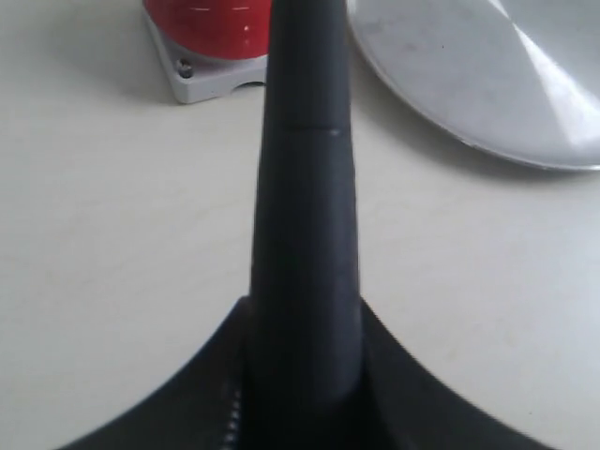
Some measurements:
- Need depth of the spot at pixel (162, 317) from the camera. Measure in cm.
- 22.0 cm
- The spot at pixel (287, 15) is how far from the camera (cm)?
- 9.9 cm
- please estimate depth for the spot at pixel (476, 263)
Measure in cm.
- 25.5 cm
